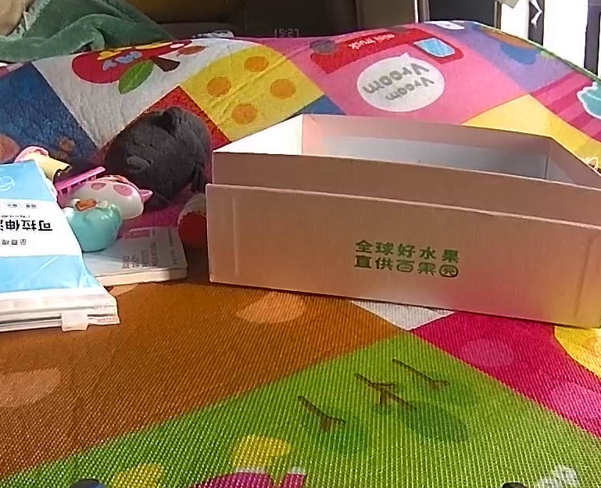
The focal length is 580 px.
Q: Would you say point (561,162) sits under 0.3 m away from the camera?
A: No.
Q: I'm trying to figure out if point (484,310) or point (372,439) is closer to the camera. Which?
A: Point (372,439).
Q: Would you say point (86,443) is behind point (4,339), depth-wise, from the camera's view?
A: No.
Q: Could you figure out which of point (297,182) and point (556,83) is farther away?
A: Point (556,83).
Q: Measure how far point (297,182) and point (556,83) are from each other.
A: Around 0.456 m.
